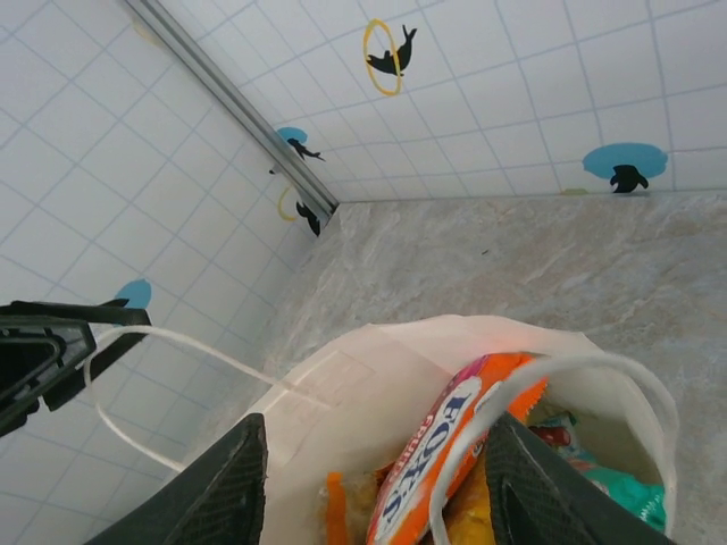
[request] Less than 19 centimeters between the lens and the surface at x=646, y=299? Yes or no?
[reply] no
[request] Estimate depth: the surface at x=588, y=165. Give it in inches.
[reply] It's about 21.5 inches away.
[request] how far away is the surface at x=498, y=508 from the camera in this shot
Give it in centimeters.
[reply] The camera is 8.6 centimeters from the surface at x=498, y=508.
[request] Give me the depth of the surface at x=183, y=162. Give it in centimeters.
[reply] The surface at x=183, y=162 sits about 73.9 centimeters away.
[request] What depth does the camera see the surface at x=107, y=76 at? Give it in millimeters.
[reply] Estimated at 649 millimeters.
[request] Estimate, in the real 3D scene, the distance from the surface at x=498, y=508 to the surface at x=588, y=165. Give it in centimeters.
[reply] About 55.1 centimeters, straight-line.
